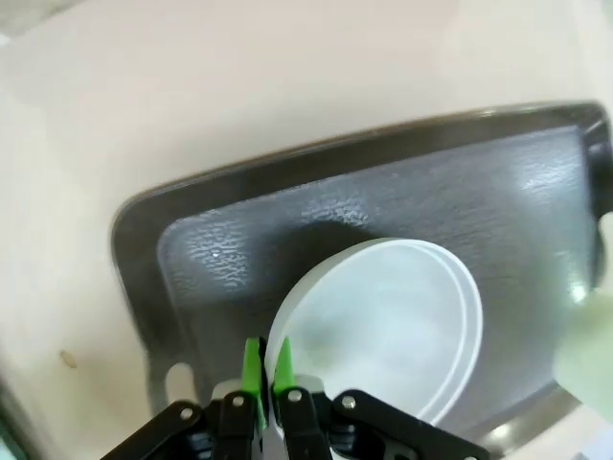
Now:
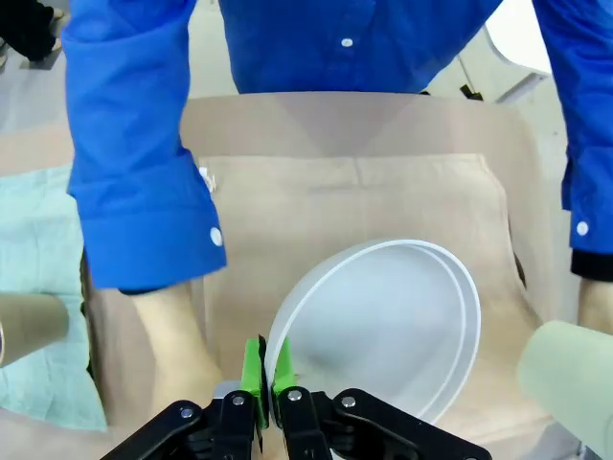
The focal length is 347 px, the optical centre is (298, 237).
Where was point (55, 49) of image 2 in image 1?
out of view
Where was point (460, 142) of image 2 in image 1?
[528, 24]
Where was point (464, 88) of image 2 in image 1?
out of view
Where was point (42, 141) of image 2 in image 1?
out of view
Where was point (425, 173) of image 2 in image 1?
[494, 77]
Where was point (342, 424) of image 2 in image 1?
on the gripper
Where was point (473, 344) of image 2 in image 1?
moved
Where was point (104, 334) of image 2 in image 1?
[36, 439]
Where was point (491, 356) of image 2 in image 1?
[589, 347]
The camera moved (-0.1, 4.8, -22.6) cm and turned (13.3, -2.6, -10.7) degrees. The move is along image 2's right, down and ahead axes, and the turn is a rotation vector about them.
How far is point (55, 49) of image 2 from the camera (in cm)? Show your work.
Same point in image 1: out of view, so can't triangulate
Depth by eye ≈ 129.7 cm
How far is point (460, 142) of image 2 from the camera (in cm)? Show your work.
Same point in image 1: (528, 24)
Lens distortion: too large to triangulate
Depth by eye ≈ 46.3 cm
